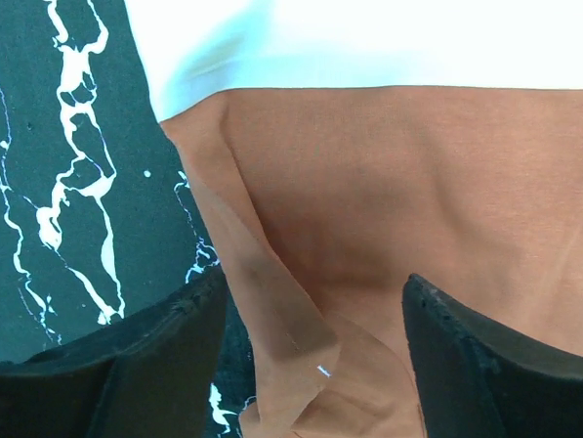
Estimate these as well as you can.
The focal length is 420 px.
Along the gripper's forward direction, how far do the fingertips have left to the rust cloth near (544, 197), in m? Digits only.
0.025
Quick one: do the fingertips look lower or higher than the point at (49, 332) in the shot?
higher
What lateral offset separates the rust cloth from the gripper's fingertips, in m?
right 0.084
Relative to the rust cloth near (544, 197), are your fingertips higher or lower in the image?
lower
